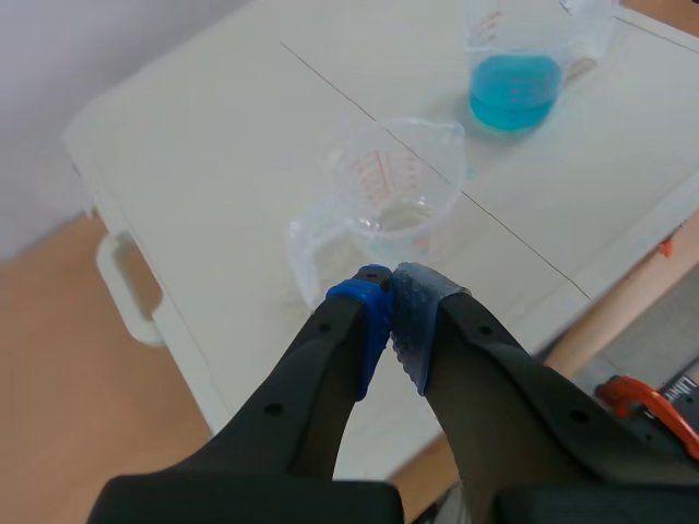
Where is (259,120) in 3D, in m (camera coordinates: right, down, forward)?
(-0.101, -0.162, 0.462)

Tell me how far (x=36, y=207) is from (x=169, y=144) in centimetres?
40.4

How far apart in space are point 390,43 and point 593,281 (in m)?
0.337

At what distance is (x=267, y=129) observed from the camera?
0.453 meters

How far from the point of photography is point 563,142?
374mm

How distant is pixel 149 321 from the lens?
0.387 metres

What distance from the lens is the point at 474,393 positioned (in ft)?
0.278

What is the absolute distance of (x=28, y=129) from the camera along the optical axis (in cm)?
62.4

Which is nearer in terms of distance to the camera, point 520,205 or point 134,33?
point 520,205

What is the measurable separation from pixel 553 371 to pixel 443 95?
405mm

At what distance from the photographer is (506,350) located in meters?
0.081

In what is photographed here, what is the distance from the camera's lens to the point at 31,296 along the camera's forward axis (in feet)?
2.301

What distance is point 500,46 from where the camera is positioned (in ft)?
1.296

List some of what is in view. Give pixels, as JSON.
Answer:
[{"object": "blue beaker", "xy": [516, 81]}]

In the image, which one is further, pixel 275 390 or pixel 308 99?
pixel 308 99

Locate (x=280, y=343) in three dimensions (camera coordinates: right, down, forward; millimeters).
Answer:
(-58, 58, 340)

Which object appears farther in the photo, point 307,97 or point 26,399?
point 26,399

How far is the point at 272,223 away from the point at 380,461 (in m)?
0.224
